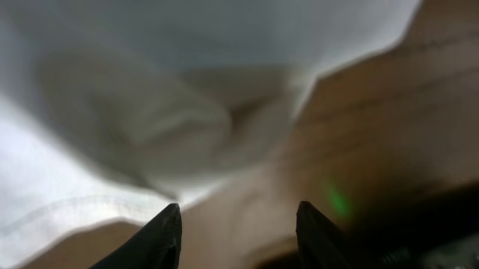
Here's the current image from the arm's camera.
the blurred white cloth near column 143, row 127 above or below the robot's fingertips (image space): Above
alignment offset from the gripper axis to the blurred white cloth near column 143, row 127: Left 3.8 centimetres, then up 3.2 centimetres
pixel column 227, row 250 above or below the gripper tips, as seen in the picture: Below
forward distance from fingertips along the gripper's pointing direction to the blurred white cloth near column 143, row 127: 1.9 centimetres
